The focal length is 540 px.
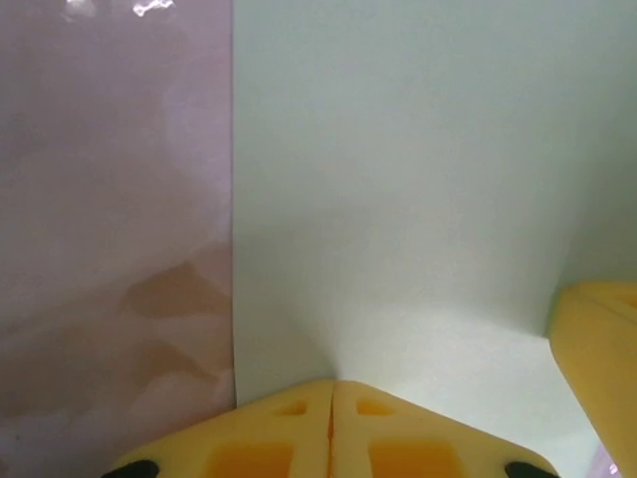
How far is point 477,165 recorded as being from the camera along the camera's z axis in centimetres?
8.5

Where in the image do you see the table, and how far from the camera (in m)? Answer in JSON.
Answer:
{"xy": [51, 219], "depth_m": 0.056}

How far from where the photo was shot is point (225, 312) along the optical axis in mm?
74

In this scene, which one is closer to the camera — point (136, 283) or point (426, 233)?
point (136, 283)

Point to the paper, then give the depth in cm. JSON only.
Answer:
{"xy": [472, 124], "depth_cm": 8.1}

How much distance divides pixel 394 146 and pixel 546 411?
0.294 feet

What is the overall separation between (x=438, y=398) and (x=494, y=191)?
0.045 metres

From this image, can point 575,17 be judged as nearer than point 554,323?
Yes

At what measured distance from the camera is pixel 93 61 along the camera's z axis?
52 mm

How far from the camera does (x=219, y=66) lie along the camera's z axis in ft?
0.196

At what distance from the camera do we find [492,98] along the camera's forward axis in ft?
0.263

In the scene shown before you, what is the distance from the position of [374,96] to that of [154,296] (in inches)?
1.51

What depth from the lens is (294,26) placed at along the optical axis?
62 mm

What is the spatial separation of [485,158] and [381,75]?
25 millimetres

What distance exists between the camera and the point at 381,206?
0.079m

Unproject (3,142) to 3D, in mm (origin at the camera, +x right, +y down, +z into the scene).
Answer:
(-30, -9, 51)

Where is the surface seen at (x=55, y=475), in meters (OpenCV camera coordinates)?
(-0.033, 0.030, 0.069)

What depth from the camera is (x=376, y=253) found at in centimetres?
8.3

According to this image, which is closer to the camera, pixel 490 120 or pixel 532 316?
pixel 490 120
